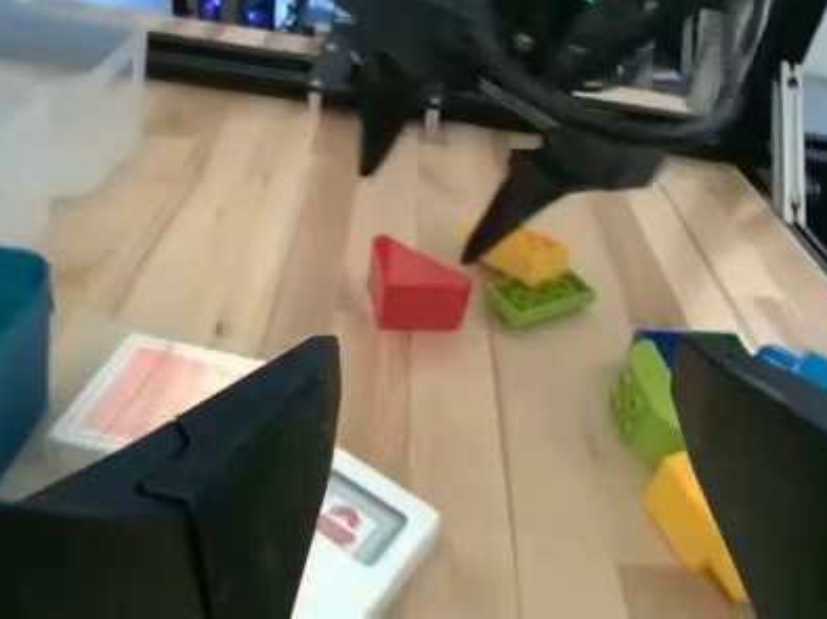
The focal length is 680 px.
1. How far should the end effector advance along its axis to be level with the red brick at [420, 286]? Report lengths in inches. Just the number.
9.5
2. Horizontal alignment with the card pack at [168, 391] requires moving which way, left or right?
left
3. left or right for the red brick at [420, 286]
left
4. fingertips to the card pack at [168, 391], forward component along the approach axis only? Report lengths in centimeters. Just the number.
15.7
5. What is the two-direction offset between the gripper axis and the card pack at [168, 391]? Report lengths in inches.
left by 5.3 and down by 4.1
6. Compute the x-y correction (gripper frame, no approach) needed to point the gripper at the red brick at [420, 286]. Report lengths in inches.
left by 1.2 and down by 3.5
